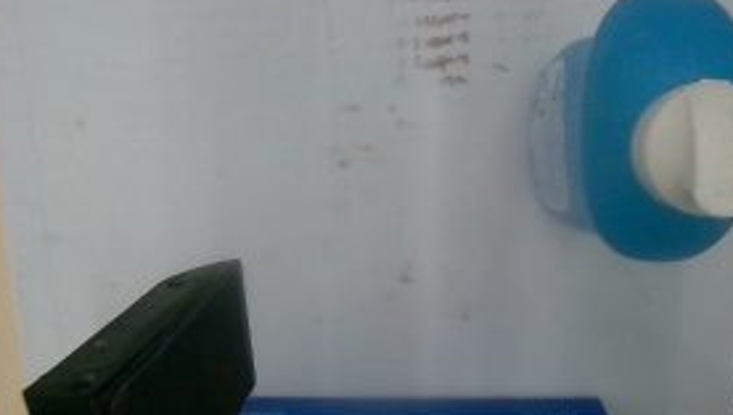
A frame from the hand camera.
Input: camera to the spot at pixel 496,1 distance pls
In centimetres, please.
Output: 31.5 centimetres
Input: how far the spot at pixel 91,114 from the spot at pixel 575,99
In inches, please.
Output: 11.0 inches
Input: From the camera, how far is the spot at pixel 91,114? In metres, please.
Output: 0.354 metres
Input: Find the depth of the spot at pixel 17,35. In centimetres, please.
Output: 35.6 centimetres
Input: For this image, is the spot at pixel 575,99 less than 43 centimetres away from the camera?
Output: yes
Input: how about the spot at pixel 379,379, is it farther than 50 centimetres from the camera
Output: no
